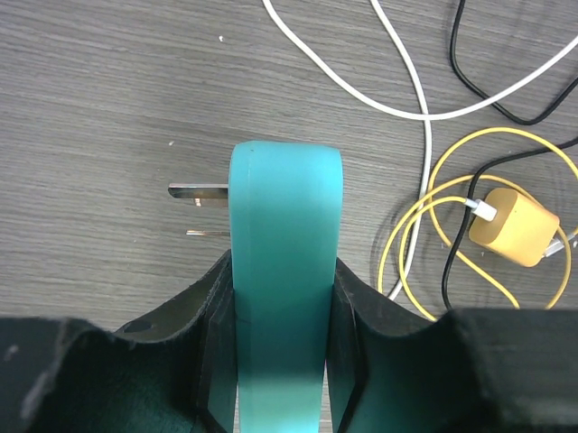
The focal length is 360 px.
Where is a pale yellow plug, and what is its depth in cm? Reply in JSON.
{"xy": [520, 232], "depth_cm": 23.6}
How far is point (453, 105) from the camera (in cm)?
24.8
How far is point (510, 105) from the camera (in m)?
0.254
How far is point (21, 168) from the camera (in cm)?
21.4
